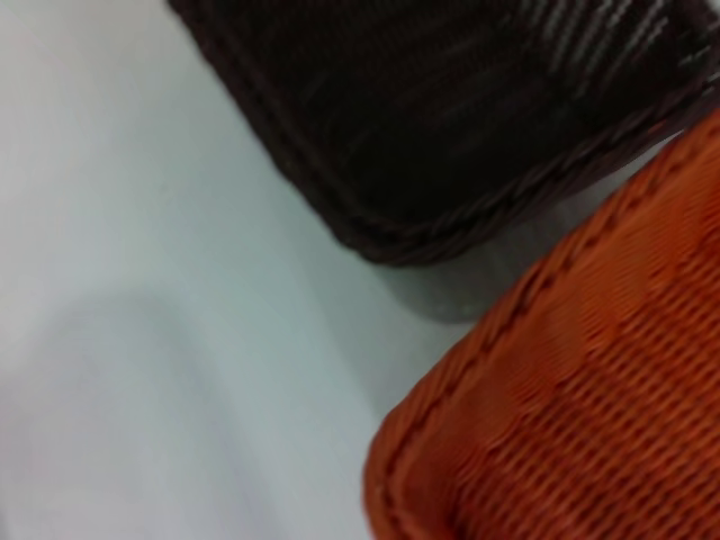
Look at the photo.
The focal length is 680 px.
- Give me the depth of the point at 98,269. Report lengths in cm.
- 34 centimetres
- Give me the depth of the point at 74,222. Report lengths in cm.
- 35 centimetres
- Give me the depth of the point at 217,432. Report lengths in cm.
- 31 centimetres
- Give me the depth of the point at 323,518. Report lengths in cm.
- 30 centimetres
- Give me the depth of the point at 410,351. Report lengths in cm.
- 33 centimetres
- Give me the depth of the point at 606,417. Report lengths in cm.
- 29 centimetres
